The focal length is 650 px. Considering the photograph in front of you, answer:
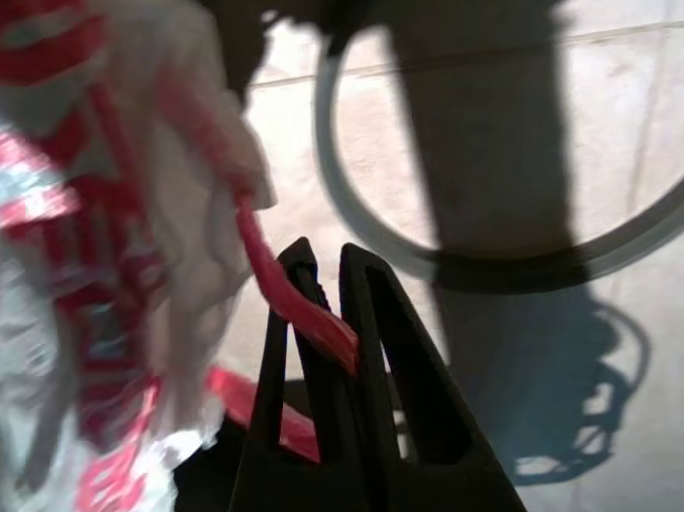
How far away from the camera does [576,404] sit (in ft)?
1.80

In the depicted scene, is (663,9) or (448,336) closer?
(663,9)

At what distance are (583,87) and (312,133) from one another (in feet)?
0.51

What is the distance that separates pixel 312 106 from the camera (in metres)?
0.39

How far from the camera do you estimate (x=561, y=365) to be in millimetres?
521

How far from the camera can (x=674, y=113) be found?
39.4 centimetres

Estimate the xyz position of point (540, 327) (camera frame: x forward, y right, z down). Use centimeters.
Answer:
(49.6, 14.7, 5.4)

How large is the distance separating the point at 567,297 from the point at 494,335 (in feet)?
0.20

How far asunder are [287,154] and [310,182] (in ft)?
0.08

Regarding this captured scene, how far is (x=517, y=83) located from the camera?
38.2 cm

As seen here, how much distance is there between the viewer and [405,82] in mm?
380

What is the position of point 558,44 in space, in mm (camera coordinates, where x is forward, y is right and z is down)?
(369, 117, -115)

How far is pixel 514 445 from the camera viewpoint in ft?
1.91

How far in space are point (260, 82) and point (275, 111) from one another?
0.063 ft

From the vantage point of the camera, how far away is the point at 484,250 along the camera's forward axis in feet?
1.49

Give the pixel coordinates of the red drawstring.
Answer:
[285,288]
